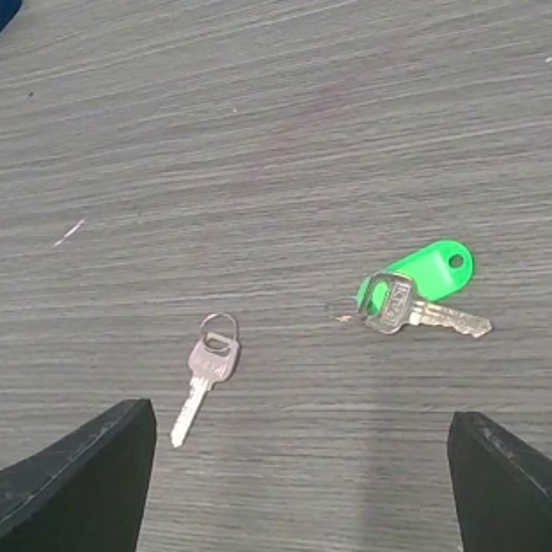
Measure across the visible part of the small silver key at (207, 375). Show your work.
Actual span ≈ 5.4 cm
Opposite edges: (189, 430), (228, 314)
Apparent span = √((228 − 189)² + (430 − 314)²) = 122 px
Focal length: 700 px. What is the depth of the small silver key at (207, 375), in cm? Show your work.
Distance from the camera = focal length × actual span / apparent span = 700 × 5.4 / 122 = 31.0 cm
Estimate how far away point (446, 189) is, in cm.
28.7
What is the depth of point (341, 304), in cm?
29.0
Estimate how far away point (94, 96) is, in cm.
40.8
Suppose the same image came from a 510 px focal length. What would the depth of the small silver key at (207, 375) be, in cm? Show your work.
Distance from the camera = focal length × actual span / apparent span = 510 × 5.4 / 122 = 22.6 cm
